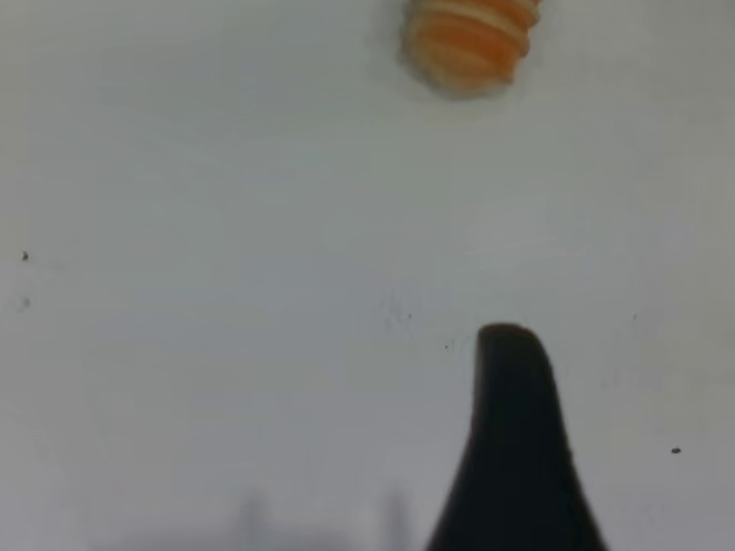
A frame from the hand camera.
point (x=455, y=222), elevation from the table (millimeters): 0
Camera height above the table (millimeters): 450
